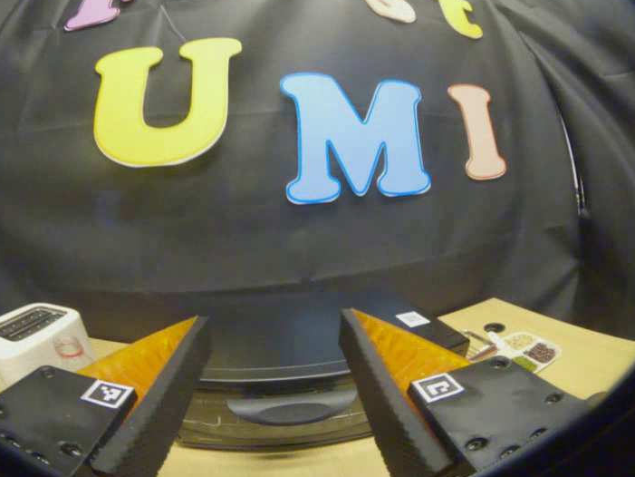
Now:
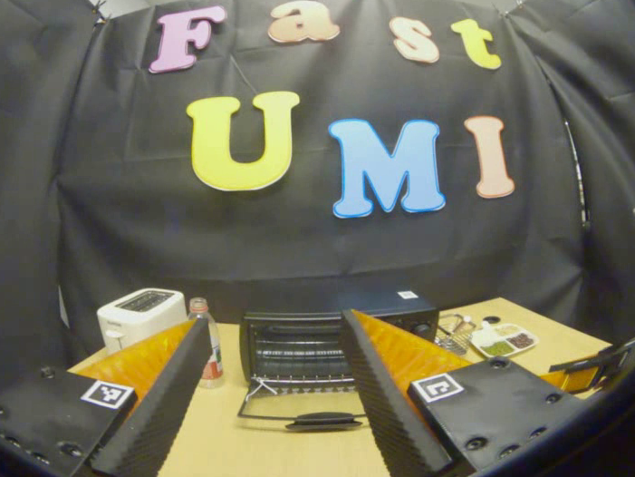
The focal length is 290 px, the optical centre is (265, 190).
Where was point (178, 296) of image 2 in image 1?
[73, 315]
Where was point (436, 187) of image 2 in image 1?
[419, 164]
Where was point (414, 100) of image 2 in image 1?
[388, 60]
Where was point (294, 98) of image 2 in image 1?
[235, 45]
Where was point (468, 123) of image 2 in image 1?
[452, 91]
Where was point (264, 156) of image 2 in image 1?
[190, 118]
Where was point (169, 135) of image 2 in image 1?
[73, 100]
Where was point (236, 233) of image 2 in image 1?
[150, 228]
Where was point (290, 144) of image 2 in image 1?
[225, 102]
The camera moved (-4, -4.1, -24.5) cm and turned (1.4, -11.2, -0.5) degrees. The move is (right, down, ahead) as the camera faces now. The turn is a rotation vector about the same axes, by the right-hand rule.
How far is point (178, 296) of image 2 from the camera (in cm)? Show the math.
Same point in image 1: (73, 315)
Lens distortion: too large to triangulate
Depth: about 67.2 cm
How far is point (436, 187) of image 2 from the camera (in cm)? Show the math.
Same point in image 1: (419, 164)
Lens distortion: too large to triangulate
Depth: about 79.0 cm
